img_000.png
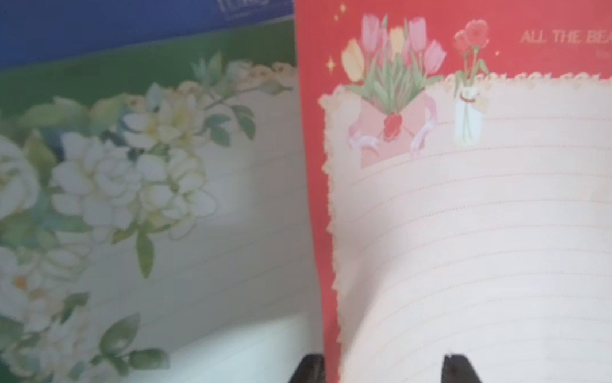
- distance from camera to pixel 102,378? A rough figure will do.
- approx. 110 mm
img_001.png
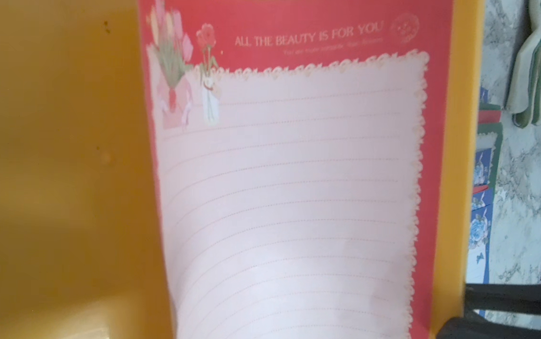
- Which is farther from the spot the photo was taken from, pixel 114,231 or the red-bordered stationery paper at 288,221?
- the red-bordered stationery paper at 288,221
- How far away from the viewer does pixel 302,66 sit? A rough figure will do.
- approx. 129 mm
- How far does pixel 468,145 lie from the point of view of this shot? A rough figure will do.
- approx. 131 mm
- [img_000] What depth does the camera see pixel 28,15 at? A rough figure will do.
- approx. 83 mm
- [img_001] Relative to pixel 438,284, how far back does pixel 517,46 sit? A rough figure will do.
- approx. 272 mm
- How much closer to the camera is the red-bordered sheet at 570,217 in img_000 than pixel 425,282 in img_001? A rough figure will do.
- 23 mm
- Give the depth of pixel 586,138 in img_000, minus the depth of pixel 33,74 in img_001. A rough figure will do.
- 23 mm
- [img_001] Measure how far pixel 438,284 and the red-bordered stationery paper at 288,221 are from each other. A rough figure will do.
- approx. 63 mm
